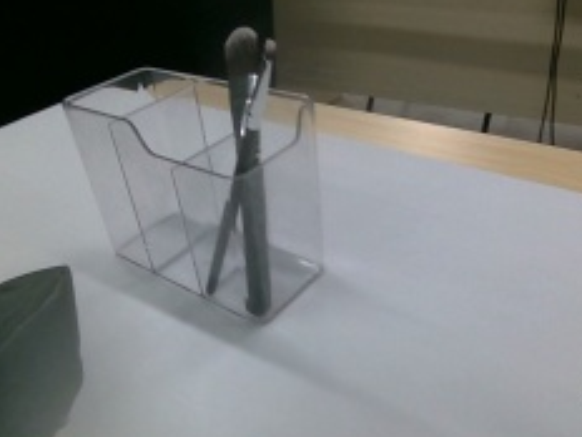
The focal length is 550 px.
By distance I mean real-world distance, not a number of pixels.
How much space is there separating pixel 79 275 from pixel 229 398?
0.142 m

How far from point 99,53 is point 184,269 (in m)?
0.818

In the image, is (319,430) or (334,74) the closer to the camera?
(319,430)

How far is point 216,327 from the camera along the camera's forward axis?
27.7 cm

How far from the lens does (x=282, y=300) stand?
280 mm

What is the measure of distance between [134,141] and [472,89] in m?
1.367

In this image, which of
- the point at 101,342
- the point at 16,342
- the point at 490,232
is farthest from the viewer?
the point at 490,232

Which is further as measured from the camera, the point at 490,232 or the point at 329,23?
the point at 329,23

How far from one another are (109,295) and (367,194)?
178 millimetres

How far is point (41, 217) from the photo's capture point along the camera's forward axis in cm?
39.1

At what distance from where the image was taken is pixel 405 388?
0.233m

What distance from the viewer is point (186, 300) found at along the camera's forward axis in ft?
0.975

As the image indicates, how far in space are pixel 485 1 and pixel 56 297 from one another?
1469mm

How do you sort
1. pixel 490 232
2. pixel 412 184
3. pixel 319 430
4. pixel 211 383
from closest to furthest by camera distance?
pixel 319 430, pixel 211 383, pixel 490 232, pixel 412 184

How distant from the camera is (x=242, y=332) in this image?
272 mm

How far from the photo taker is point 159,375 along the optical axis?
9.96 inches

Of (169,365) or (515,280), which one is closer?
(169,365)

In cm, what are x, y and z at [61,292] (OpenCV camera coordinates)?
(-3.4, 1.1, 8.0)

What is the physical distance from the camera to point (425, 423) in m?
0.217

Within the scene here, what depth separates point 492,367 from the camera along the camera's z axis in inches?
9.34

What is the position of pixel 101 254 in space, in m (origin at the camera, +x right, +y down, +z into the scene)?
(-0.120, 0.023, 0.343)

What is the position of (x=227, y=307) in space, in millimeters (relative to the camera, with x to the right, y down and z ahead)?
(-34, 47, 285)

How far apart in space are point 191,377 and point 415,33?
1407mm
